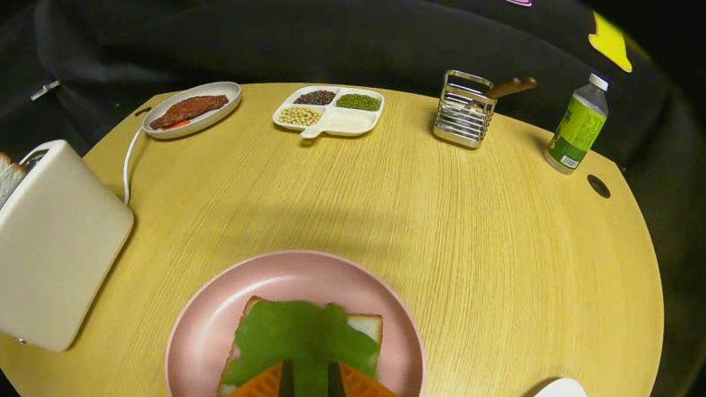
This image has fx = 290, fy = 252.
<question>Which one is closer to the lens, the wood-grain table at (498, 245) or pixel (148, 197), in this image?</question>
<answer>wood-grain table at (498, 245)</answer>
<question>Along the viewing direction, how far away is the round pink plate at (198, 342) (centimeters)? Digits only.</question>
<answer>17.7</answer>
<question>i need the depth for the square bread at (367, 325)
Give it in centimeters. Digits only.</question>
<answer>19.3</answer>
